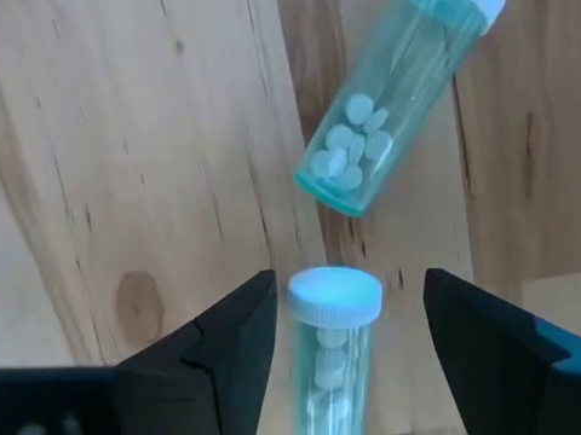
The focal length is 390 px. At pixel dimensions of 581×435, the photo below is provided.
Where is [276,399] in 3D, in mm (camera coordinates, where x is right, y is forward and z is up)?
(-5, 139, -65)

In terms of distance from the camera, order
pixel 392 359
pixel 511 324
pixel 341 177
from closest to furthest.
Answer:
1. pixel 511 324
2. pixel 341 177
3. pixel 392 359

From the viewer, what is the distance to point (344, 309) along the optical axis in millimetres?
105

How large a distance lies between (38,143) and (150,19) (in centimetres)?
5.3

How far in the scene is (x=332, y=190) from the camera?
108 millimetres

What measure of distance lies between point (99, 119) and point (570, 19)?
141 mm

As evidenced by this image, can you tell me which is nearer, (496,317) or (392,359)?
(496,317)

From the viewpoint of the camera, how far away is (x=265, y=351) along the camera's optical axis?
90mm

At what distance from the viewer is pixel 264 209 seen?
0.410ft

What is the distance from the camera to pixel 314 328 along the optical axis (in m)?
0.113

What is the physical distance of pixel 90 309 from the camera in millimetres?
140

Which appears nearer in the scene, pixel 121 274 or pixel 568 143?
pixel 568 143

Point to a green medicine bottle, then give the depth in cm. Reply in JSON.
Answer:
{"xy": [333, 351], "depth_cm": 11.5}

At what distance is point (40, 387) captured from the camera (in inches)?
1.43

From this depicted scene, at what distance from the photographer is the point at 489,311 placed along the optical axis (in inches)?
2.94

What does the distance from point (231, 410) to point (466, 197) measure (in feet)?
0.296

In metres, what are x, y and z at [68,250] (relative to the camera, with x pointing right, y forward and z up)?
(-0.074, 0.136, -0.011)

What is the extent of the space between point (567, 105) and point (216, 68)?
0.104 meters
